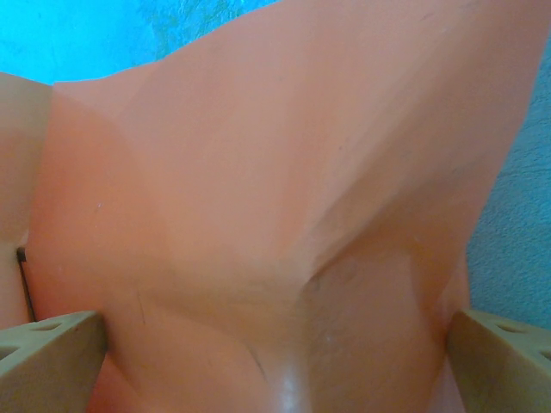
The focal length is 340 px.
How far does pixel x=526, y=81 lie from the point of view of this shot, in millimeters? About 77mm.
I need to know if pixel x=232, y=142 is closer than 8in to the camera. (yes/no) Yes.
